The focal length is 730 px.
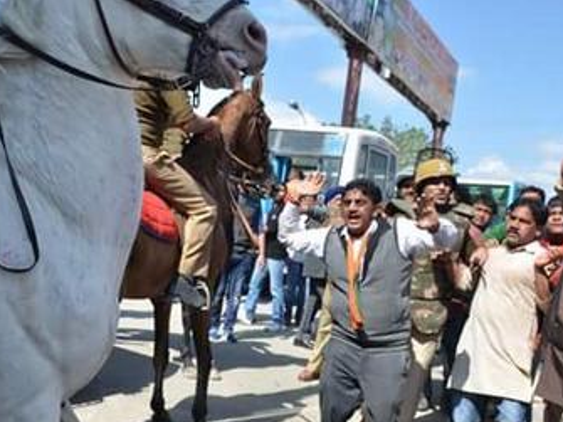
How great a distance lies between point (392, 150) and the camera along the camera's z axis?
52.9 feet

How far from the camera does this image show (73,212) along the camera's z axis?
96.7 inches

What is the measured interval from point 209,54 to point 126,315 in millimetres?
8256

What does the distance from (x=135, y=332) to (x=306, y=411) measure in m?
3.39

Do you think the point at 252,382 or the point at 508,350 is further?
the point at 252,382

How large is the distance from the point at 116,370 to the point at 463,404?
12.0 ft

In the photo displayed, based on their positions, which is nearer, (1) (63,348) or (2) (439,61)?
(1) (63,348)

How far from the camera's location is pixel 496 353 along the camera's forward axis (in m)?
4.52

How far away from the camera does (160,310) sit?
5.62 m

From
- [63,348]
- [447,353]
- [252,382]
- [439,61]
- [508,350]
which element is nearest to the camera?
[63,348]

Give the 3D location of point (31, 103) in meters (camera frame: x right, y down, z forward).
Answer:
(-0.85, -0.36, 2.49)

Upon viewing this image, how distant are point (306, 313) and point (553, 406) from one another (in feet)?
20.8

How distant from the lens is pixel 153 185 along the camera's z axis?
196 inches

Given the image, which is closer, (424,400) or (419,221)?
(419,221)

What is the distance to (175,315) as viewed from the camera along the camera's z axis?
10.8 m

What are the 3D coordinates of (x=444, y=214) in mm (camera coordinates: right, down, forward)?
(1279, 29, 5736)

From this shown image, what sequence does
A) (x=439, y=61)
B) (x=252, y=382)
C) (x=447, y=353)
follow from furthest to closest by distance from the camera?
1. (x=439, y=61)
2. (x=252, y=382)
3. (x=447, y=353)

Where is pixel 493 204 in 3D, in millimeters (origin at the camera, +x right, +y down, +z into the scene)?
(2141, -65, 7402)

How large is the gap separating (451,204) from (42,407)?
4.25m

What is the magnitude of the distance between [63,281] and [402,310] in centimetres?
253

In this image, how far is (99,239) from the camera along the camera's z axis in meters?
2.53

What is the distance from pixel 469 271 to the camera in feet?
17.0

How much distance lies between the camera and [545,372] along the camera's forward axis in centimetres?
359
